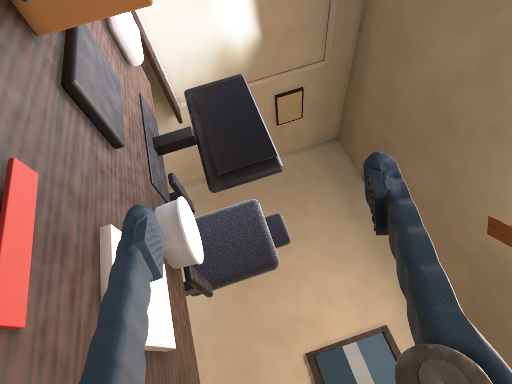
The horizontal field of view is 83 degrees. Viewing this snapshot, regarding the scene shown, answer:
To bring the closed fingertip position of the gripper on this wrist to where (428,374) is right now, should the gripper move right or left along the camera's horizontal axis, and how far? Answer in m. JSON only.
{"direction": "right", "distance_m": 0.034}

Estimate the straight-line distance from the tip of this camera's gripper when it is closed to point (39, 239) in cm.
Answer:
38.7

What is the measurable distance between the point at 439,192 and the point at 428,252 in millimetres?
2827

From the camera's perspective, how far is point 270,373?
9.512 ft

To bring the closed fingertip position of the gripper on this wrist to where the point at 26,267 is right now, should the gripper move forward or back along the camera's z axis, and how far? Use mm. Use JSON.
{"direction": "forward", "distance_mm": 180}

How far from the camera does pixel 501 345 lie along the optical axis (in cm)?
232.9

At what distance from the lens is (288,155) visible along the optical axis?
4227 mm

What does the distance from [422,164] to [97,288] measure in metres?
2.757

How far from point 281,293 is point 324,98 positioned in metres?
2.378

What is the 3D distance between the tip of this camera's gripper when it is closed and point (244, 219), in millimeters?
1758

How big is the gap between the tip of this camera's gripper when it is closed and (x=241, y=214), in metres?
1.777

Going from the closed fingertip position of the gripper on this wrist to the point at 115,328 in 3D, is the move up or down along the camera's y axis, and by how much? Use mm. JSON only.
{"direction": "down", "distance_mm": 40}

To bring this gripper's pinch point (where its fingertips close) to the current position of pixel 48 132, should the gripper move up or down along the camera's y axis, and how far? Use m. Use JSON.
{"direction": "up", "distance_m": 0.110}

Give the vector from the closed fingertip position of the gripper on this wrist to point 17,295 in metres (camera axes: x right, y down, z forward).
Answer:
(-0.275, 0.113, 0.155)

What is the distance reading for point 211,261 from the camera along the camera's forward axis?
180.4 cm

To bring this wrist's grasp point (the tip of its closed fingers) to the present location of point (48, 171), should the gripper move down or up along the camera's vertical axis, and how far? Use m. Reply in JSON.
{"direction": "up", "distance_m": 0.039}

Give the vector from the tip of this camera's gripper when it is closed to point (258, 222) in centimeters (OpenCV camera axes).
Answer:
(1.5, 19.5, 172.5)

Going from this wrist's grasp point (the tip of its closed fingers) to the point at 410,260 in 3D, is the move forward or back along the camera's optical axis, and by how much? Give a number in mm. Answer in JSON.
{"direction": "back", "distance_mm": 82}

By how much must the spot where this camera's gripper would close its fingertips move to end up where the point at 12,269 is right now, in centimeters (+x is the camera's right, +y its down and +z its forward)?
(-28.5, 8.4, 15.9)

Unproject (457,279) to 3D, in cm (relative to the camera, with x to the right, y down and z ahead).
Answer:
(181.6, 78.9, 260.9)
